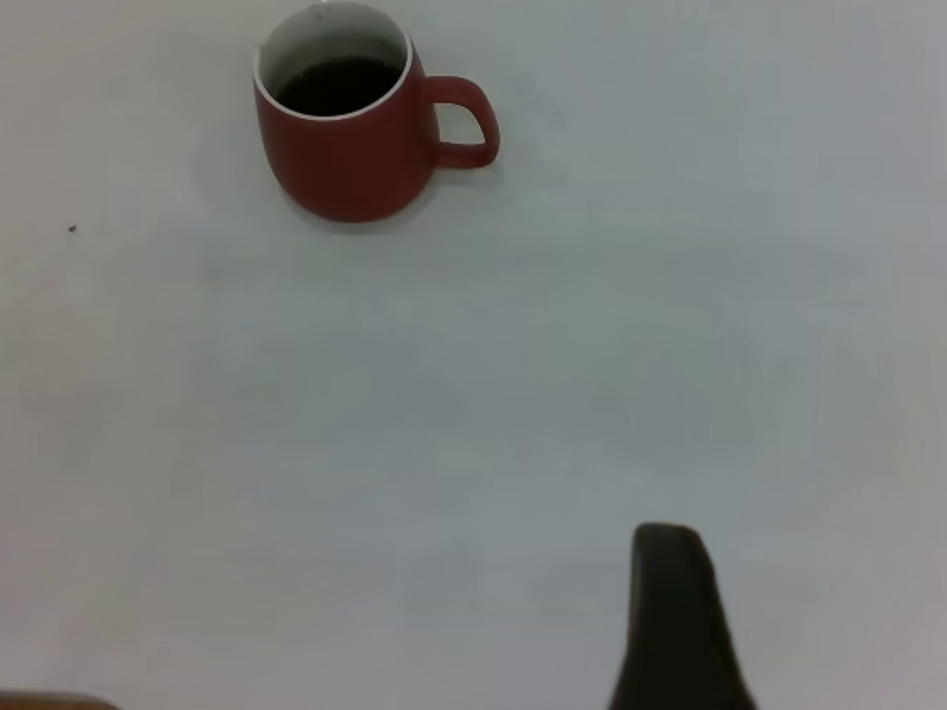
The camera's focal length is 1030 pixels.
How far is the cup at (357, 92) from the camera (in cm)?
54.6
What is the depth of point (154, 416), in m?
0.523
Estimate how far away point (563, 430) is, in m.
0.514
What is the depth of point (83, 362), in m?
0.539
